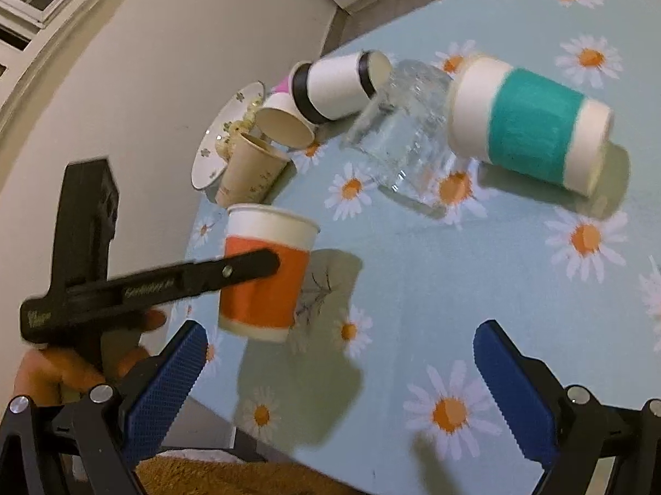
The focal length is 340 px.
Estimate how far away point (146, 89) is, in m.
0.73
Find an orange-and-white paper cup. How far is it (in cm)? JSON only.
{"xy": [257, 308], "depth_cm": 22.2}
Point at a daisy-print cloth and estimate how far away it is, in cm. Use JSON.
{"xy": [348, 396], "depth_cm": 22.8}
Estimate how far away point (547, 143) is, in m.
0.14
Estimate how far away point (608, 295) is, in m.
0.14
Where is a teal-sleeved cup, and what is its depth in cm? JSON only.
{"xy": [509, 118], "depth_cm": 15.5}
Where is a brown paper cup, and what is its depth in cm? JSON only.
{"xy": [254, 167], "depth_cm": 36.3}
